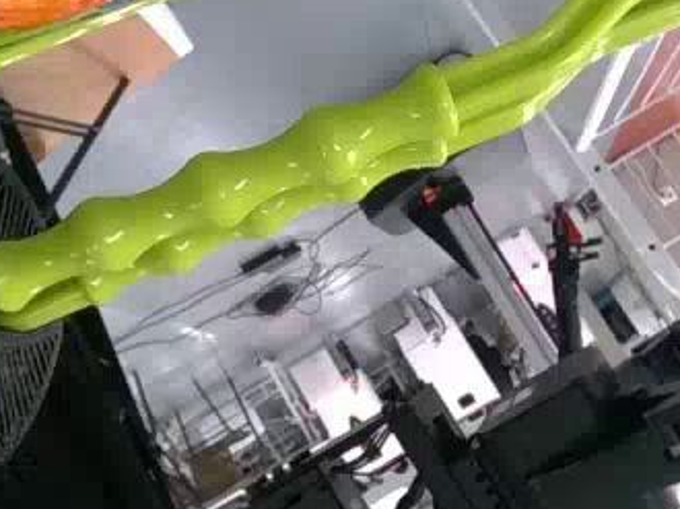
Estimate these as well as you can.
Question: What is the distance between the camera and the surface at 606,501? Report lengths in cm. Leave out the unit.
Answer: 25.1

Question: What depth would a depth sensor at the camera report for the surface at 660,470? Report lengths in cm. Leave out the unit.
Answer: 24.3

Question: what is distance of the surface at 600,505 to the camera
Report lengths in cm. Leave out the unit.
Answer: 25.2

